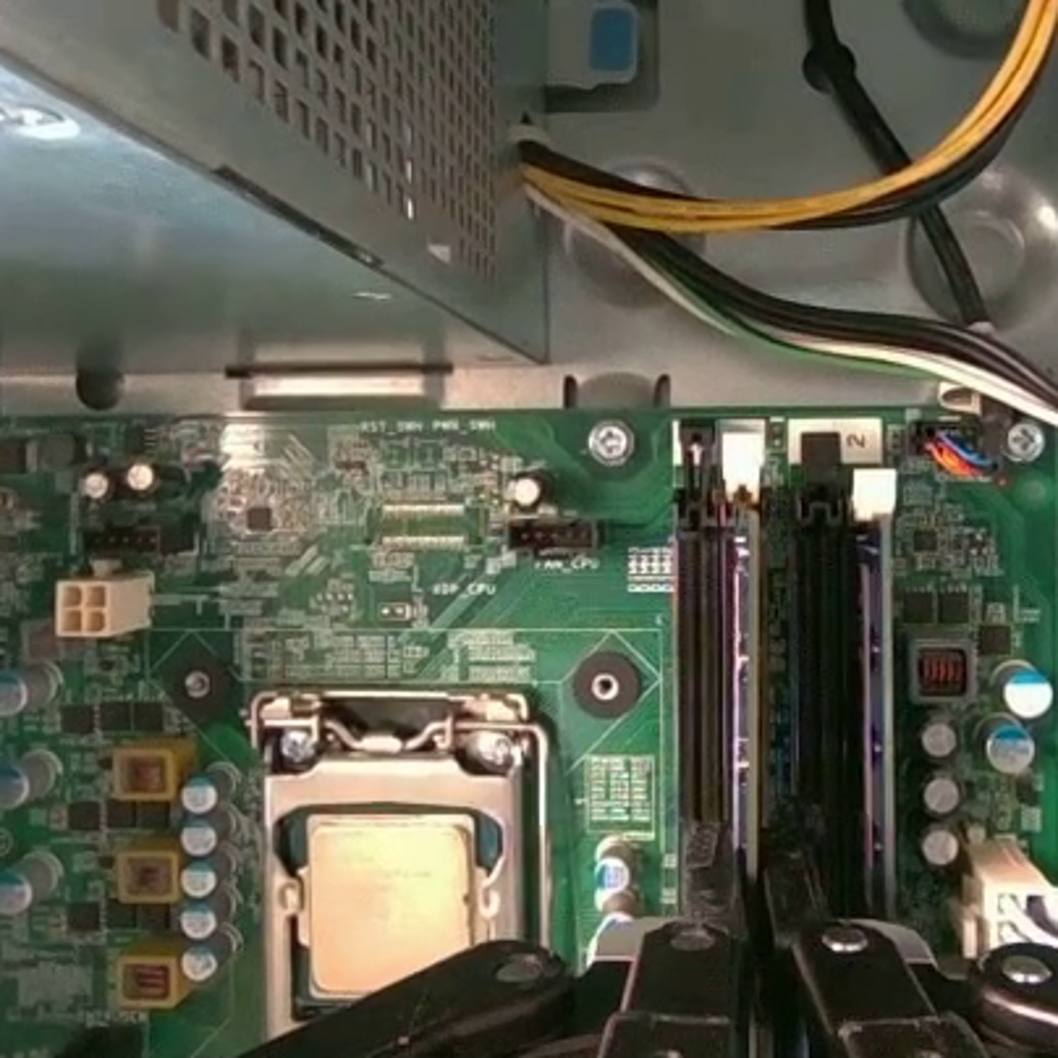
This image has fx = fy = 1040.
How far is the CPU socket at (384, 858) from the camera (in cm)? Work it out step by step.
Real span ≈ 5.0 cm
Endpoints: (264, 864), (549, 850)
Apparent span = √((549 - 264)² + (864 - 850)²) = 285 px
Distance = focal length × real span / apparent span = 1040 × 5.0 / 285 = 18.2 cm
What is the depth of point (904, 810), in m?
0.175
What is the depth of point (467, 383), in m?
0.195
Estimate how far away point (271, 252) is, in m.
0.096
